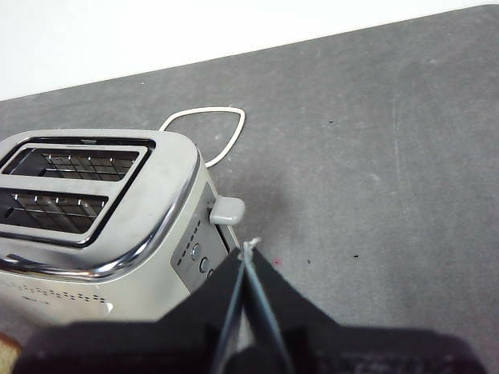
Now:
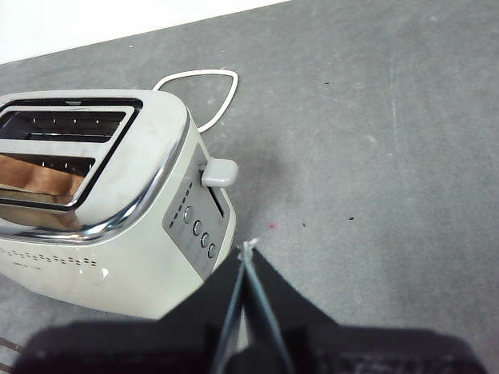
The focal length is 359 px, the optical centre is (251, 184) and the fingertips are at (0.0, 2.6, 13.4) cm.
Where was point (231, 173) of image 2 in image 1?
[238, 211]
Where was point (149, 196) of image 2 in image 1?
[160, 235]
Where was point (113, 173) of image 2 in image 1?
[126, 211]
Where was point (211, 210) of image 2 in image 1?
[218, 247]
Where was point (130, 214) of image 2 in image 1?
[141, 252]
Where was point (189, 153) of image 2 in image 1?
[199, 192]
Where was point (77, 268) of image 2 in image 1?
[86, 305]
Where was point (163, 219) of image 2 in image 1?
[172, 257]
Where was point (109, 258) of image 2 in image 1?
[118, 296]
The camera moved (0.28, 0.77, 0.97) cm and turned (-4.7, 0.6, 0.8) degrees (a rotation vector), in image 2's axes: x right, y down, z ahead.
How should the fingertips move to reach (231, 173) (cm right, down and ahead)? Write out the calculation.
Same point in image 1: (238, 211)
Lens distortion: small
With the camera's turn undone = (238, 211) rotated by (4.7, -0.6, -0.8) degrees = (234, 182)
Shift in y = 182 - 173 = 9 px, too small to triangulate
Depth by eye ~ 30.8 cm
Right of the camera = (x - centre x) * depth / focal length = (231 - 251) * 30.8 / 359 = -1.7 cm
Down from the camera = (y - centre y) * depth / focal length = (173 - 184) * 30.8 / 359 = -0.9 cm
Offset = (right, down, depth) - fingertips = (-1.7, -0.9, 30.8) - (0.0, 2.6, 13.4) = (-1.7, -3.5, 17.4) cm
Between the fingers? no
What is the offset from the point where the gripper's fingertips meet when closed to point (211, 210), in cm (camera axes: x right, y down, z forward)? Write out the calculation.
Same point in image 1: (218, 247)
Lens distortion: small
With the camera's turn undone = (218, 247) rotated by (4.7, -0.6, -0.8) degrees = (215, 218)
Shift in y = 218 - 210 = 8 px, too small to triangulate
Depth by eye ~ 33.3 cm
Right of the camera = (x - centre x) * depth / focal length = (211 - 251) * 33.3 / 359 = -3.7 cm
Down from the camera = (y - centre y) * depth / focal length = (210 - 184) * 33.3 / 359 = 2.4 cm
Offset = (right, down, depth) - fingertips = (-3.7, 2.4, 33.3) - (0.0, 2.6, 13.4) = (-3.7, -0.2, 19.9) cm
Between the fingers? no
